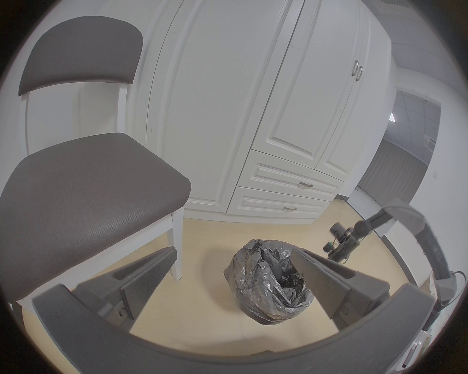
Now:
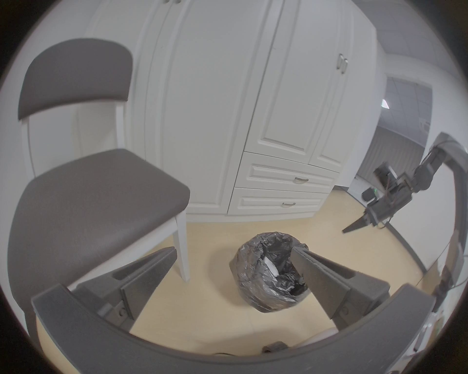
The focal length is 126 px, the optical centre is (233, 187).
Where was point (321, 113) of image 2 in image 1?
[333, 118]
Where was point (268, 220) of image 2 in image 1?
[267, 223]
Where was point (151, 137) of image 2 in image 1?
[154, 124]
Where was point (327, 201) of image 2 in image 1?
[327, 209]
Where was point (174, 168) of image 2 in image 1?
[175, 159]
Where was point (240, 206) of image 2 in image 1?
[240, 206]
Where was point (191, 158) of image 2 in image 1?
[195, 151]
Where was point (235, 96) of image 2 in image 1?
[248, 89]
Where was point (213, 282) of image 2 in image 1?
[206, 284]
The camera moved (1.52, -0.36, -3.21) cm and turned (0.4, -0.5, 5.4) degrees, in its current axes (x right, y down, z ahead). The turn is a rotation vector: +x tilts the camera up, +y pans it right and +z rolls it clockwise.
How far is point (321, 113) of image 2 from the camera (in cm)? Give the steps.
In image 1: (333, 118)
Lens distortion: too large to triangulate
Depth by eye ~ 48.8 cm
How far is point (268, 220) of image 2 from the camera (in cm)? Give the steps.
In image 1: (267, 223)
Lens distortion: small
Corrected for the turn = (267, 223) rotated by (-0.4, 0.5, -5.4) degrees = (272, 221)
Shift in x = 272 - 268 = 4 px, too small to triangulate
Depth by eye ~ 84.9 cm
